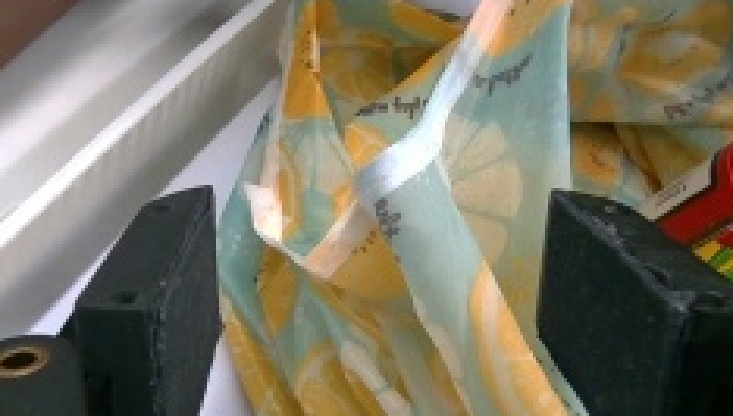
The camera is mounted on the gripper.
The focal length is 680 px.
depth to the lemon-print bag seen at (433, 311) = 13.3 cm
the spot at pixel (267, 314)/the spot at pixel (336, 326) closer to camera = the spot at pixel (336, 326)
the spot at pixel (314, 208) distance from lens = 18.2 cm
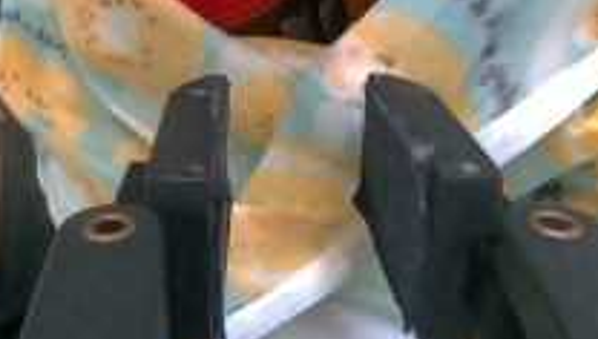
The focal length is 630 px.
depth to the spot at pixel (156, 245) = 6.8 cm
the spot at pixel (536, 64)/the spot at pixel (185, 300) closer to camera = the spot at pixel (185, 300)
the spot at pixel (544, 317) distance from lens = 6.3 cm
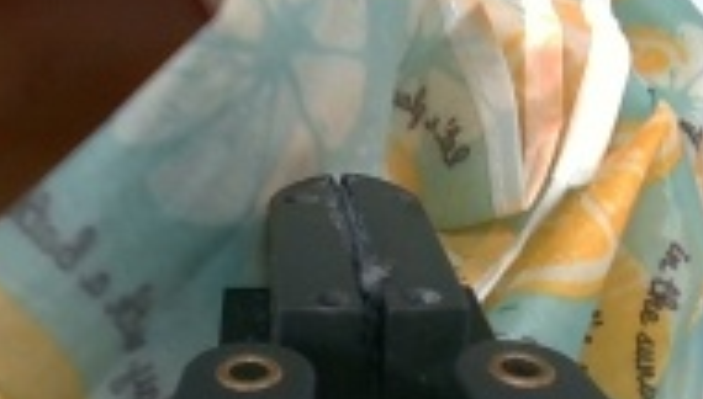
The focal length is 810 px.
depth to the fabric seen at (249, 112) = 9.4 cm
the spot at pixel (375, 308)/the spot at pixel (690, 83) closer to camera = the spot at pixel (375, 308)
the spot at pixel (534, 319) distance from lens = 12.0 cm
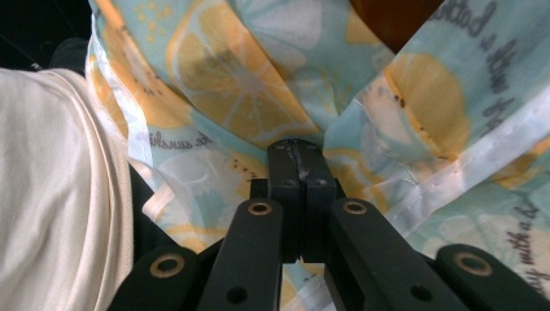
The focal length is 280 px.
depth to the spot at pixel (56, 200) = 16.3 cm
the spot at pixel (346, 298)/the spot at pixel (68, 121) closer to camera = the spot at pixel (346, 298)
the spot at pixel (339, 91) distance from lens = 11.3 cm
